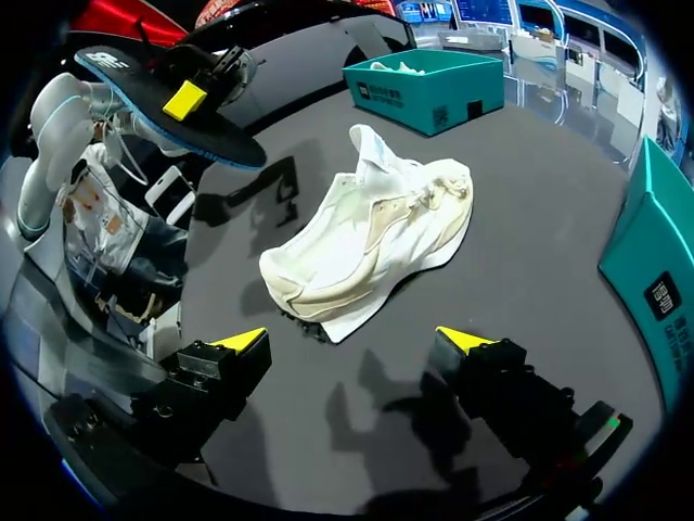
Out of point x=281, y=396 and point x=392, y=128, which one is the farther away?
point x=392, y=128
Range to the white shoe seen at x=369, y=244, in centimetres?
19.3cm
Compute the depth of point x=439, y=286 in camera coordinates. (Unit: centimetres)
24.6cm
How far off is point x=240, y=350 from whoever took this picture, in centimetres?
8.0cm
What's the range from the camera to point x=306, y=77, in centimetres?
199.2cm
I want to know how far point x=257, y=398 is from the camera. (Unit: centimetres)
22.5cm
